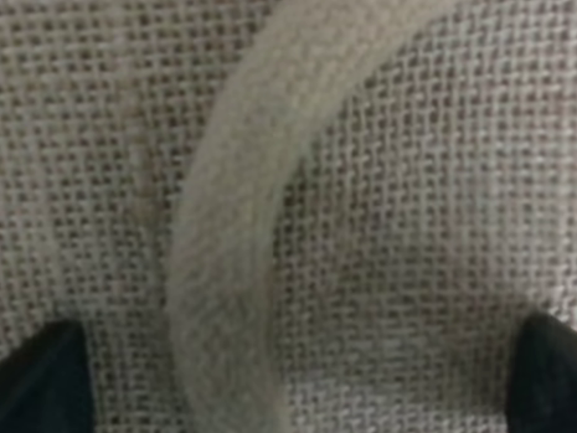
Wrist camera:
From where the picture was taken, the surface at (191, 350) is about 4.3 in away.
The segment joining the surface at (191, 350) and the surface at (180, 299) has a length of 0.3 in.
In camera coordinates, the surface at (453, 379) has a depth of 4.6 in.
The distance from the camera to the surface at (432, 344) is 4.5 in.
